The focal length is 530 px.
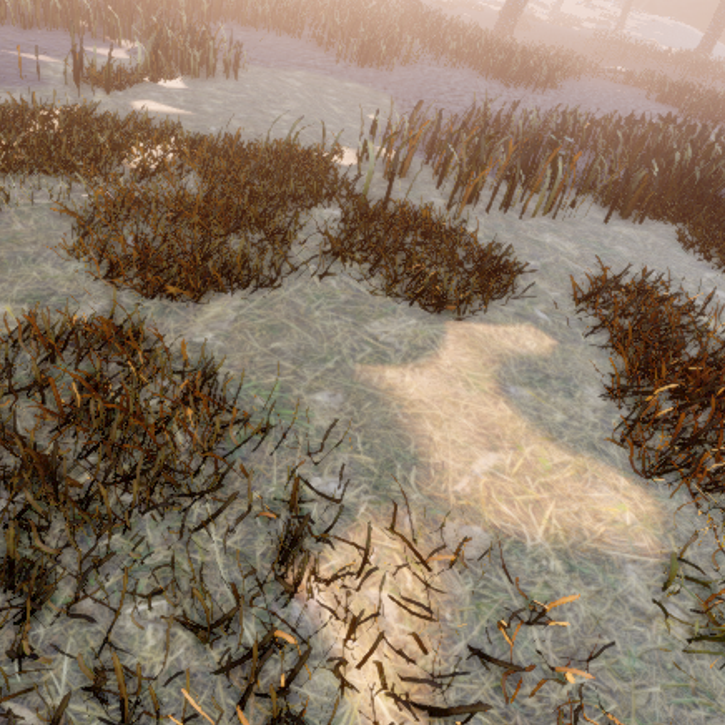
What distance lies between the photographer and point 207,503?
3573 millimetres

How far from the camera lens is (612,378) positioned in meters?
5.59

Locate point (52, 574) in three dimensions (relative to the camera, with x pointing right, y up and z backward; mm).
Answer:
(-1781, -1206, -2984)

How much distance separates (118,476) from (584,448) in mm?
3822

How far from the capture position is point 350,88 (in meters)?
17.1

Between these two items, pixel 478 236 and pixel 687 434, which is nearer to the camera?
pixel 687 434

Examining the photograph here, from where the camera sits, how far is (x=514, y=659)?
3364 millimetres

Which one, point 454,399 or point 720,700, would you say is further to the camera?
point 454,399

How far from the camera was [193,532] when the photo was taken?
124 inches

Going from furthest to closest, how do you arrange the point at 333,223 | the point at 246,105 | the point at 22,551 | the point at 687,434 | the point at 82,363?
the point at 246,105 > the point at 333,223 > the point at 687,434 > the point at 82,363 > the point at 22,551

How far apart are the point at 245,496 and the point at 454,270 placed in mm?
4194

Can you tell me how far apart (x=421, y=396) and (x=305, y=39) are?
66.7ft

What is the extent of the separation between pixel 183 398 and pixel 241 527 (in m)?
1.20

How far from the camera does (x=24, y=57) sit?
10.9 metres

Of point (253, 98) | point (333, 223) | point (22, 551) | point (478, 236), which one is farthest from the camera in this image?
point (253, 98)

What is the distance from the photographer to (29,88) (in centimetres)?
873

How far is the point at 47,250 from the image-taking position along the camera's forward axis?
5365 millimetres

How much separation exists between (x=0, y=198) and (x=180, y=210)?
2.21 metres

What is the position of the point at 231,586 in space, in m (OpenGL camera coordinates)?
(-0.72, -1.20, -2.95)

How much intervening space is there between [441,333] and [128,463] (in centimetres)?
347

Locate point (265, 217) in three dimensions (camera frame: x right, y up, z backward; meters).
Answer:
(-1.31, 1.95, -6.81)

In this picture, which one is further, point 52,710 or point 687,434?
point 687,434

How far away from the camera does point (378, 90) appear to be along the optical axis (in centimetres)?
1784
